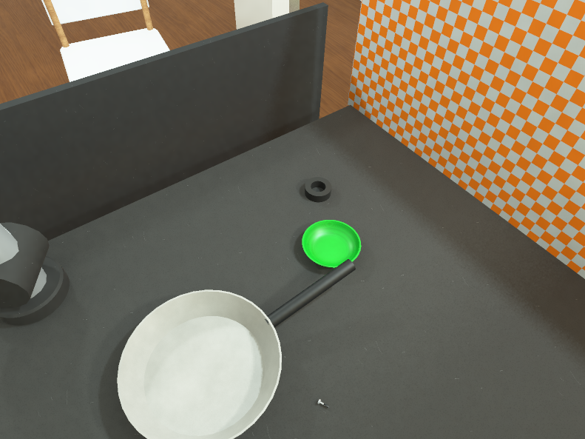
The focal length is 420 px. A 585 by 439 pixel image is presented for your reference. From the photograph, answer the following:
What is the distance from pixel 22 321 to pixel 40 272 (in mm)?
84

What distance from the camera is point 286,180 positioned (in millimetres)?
930

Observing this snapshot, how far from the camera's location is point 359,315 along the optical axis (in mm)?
724

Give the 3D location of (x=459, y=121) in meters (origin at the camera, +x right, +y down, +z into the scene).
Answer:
(0.339, -0.198, 0.851)

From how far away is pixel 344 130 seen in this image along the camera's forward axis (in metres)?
1.04

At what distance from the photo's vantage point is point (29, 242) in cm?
66.7

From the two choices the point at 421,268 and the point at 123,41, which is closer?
the point at 421,268

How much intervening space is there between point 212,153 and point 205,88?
0.641ft

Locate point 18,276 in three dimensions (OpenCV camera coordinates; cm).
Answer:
(-41.1, 8.6, 63.0)

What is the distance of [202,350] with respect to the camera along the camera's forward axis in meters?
0.68

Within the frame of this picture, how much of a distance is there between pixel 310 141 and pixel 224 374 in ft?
1.92

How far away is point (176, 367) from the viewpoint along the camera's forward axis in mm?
657

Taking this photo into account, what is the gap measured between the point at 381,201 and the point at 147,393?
1.873 feet

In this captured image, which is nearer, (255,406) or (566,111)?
(255,406)

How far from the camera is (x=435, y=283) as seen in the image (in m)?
0.77

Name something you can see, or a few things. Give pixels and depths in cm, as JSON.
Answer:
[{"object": "bowl", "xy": [330, 243], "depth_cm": 81.7}, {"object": "pan", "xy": [206, 363], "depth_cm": 66.1}]

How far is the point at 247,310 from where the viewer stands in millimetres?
692

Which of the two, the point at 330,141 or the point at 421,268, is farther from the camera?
the point at 330,141
